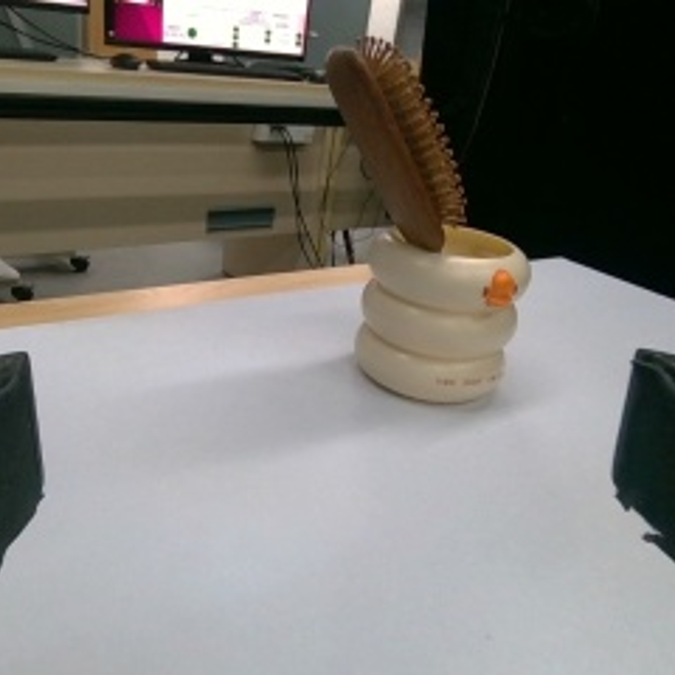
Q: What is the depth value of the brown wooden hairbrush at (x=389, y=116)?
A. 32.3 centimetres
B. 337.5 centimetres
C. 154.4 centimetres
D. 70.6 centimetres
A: A
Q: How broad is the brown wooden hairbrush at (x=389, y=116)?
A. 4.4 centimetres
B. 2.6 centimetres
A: A
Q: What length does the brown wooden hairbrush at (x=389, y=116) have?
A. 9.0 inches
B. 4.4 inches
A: B
